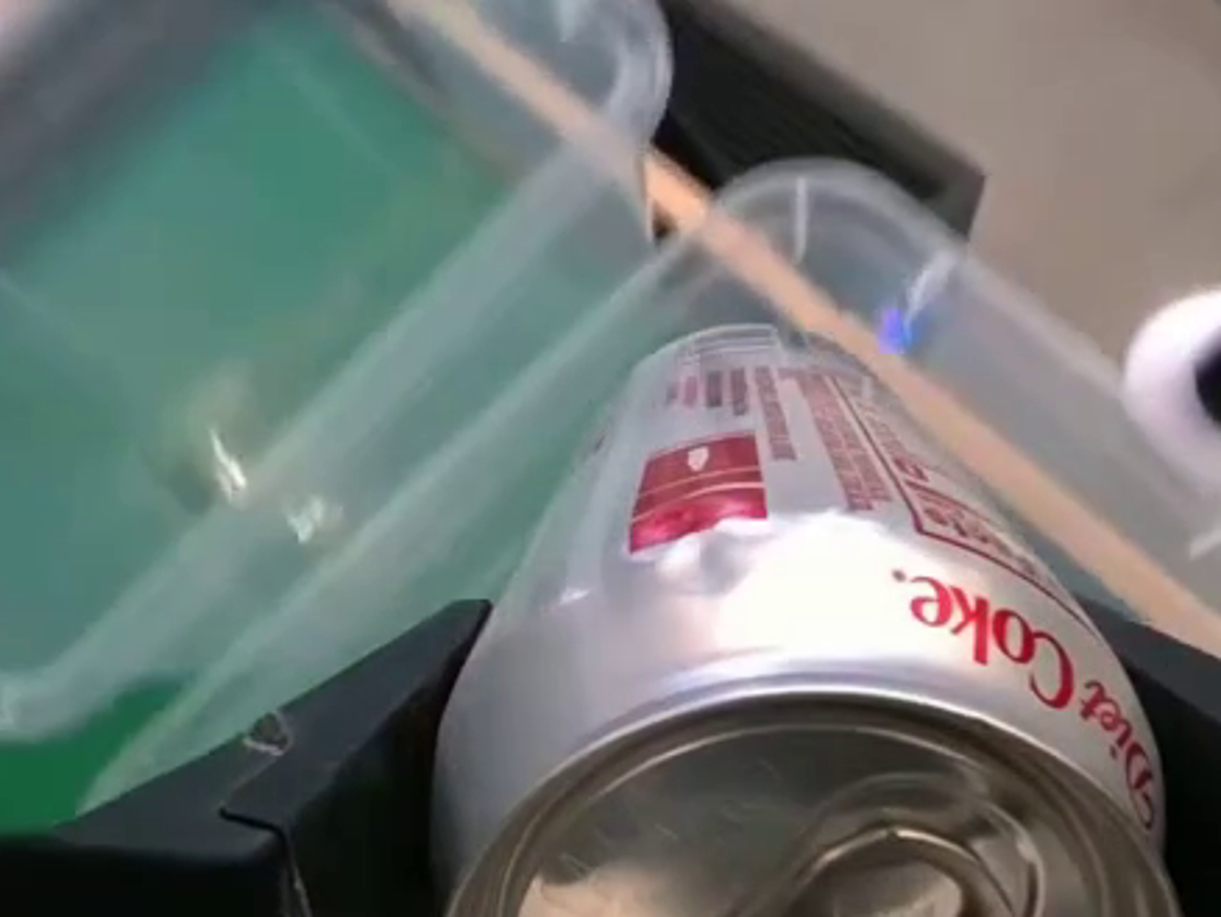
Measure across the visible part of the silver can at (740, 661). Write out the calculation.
Physical span ~ 5.8 cm
Edges: (469, 661), (1119, 661)
Span in pixels = 1119 - 469 = 650 px
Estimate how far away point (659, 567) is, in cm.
7.5
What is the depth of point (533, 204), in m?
0.23
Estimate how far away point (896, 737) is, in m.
0.07
